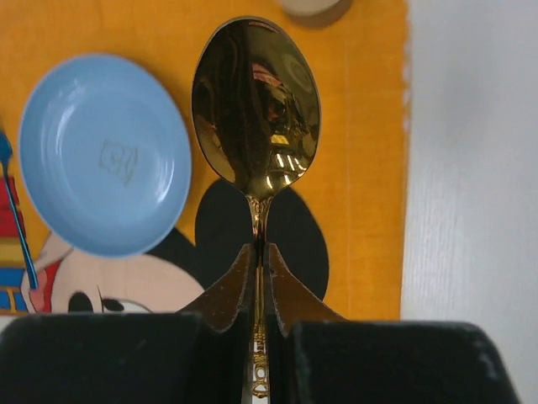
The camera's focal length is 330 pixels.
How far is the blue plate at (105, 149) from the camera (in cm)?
31.9
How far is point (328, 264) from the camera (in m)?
0.31
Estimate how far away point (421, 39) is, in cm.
26.8
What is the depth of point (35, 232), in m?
0.39
